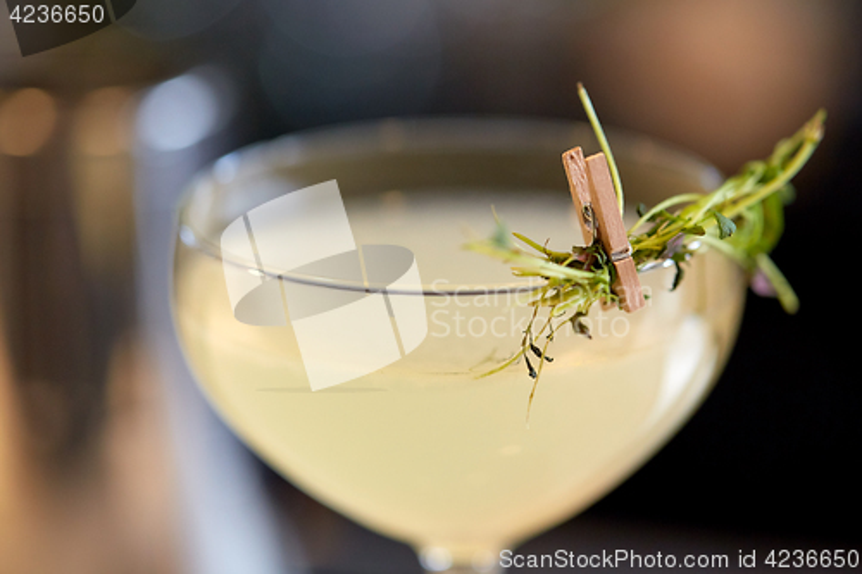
depth of the herb garnish:
7.0 inches.
depth of the wooden clothespin seen at x=604, y=221:
6.6 inches.
depth of the spot at pixel x=226, y=338:
8.0 inches.
depth of the spot at pixel x=257, y=368:
7.8 inches.
depth of the spot at pixel x=609, y=255:
6.7 inches.
